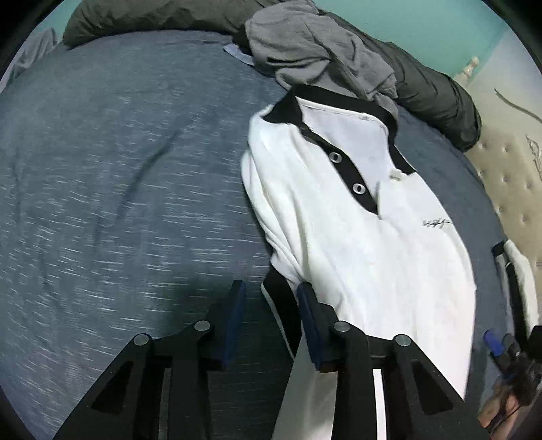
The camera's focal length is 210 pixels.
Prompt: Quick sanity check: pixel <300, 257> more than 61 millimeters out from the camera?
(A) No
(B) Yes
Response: (B)

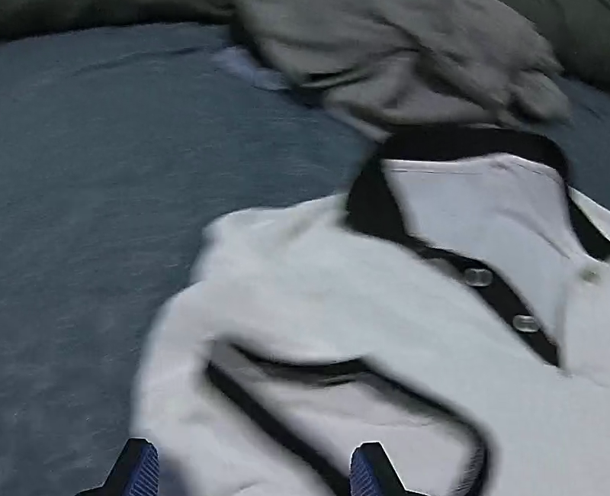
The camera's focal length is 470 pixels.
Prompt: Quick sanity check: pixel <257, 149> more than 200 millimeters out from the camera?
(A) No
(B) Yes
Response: (B)

